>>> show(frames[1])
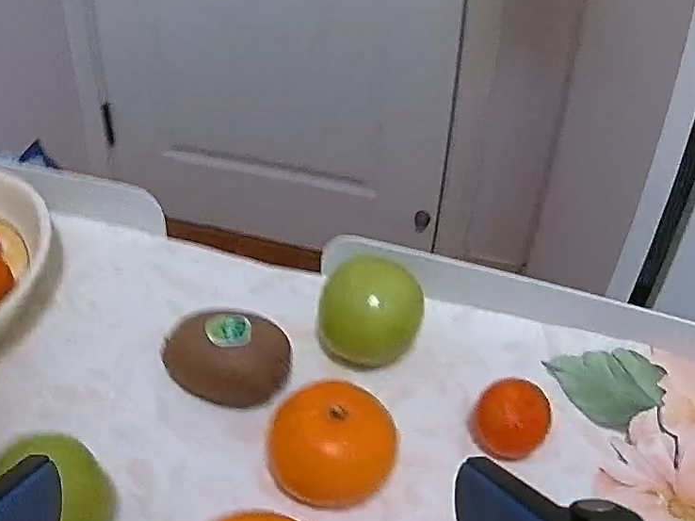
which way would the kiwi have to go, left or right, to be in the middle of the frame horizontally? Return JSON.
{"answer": "right"}

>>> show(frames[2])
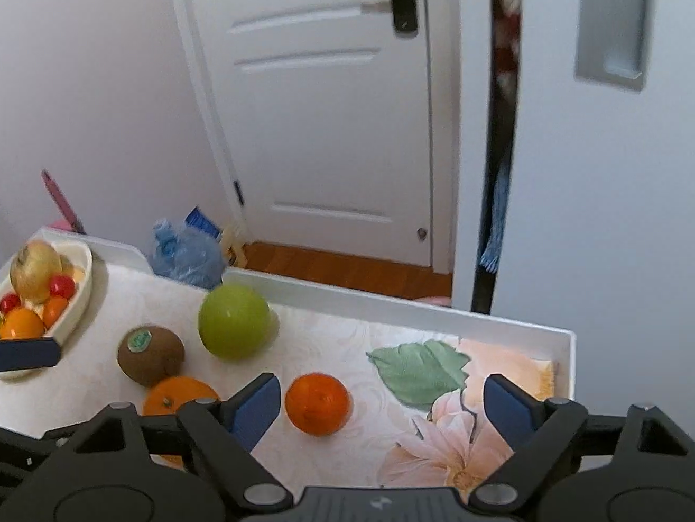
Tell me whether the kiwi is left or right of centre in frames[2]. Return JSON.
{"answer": "left"}

